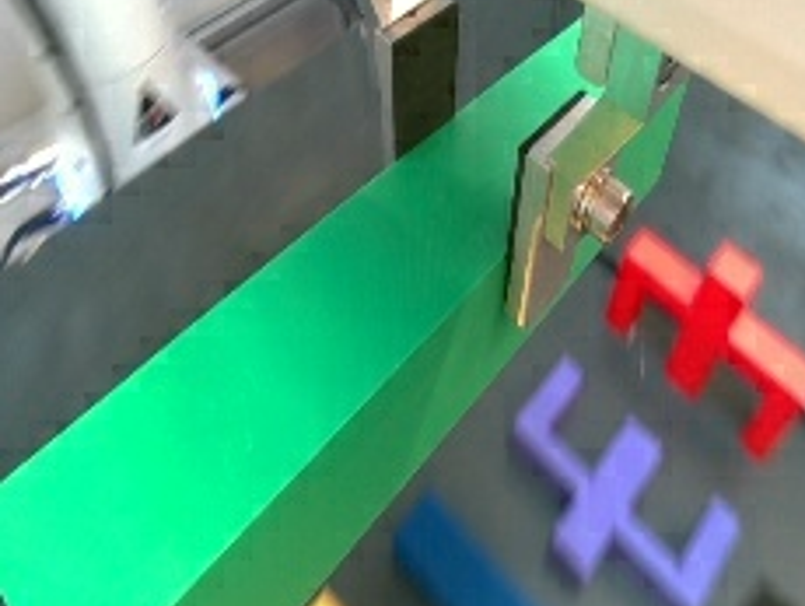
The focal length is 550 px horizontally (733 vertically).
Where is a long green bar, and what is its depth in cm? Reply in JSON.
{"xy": [152, 555], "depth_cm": 8.9}
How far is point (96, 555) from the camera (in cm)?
8.9
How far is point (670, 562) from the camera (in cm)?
37.1
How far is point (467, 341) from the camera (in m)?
0.13
